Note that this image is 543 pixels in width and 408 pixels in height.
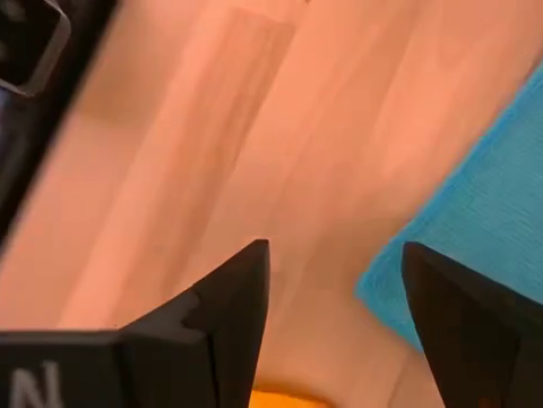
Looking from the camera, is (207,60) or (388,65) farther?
(207,60)

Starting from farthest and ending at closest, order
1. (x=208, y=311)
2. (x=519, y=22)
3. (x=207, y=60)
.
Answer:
1. (x=207, y=60)
2. (x=519, y=22)
3. (x=208, y=311)

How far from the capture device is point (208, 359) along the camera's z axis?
6.7cm

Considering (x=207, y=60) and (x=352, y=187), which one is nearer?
(x=352, y=187)

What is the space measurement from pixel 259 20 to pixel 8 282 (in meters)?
0.17

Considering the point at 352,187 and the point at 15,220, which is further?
the point at 15,220

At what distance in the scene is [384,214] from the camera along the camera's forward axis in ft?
0.47

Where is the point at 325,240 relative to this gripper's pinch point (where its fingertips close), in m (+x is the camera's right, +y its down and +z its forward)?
(0.004, -0.004, 0.041)

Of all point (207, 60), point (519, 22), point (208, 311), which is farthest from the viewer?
point (207, 60)

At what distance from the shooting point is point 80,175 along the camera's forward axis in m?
0.18

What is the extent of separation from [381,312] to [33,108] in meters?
0.19

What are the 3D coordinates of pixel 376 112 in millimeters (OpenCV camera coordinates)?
(44, -38, 152)

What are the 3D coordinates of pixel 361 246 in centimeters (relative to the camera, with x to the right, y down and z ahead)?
(3.6, 1.7, 14.5)

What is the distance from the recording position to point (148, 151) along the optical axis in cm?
17.6

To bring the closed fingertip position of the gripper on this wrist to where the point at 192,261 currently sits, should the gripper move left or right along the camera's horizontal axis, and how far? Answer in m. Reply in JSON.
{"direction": "left", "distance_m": 0.052}

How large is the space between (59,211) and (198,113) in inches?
3.25

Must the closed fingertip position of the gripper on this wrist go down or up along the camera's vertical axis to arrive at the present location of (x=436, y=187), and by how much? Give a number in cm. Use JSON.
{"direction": "up", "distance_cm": 2.5}

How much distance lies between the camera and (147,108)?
0.18 meters

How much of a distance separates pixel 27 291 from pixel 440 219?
0.622 ft

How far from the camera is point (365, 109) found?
0.502ft

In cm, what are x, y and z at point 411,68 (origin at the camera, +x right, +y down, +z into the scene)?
(5.9, -5.7, 15.1)

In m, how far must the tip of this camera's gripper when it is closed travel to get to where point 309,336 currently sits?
0.05

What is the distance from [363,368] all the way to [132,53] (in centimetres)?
17.9

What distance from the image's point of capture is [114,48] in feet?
0.62

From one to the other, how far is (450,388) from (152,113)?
16.2 centimetres

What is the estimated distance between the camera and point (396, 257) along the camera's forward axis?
141mm

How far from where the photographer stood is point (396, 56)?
0.15m
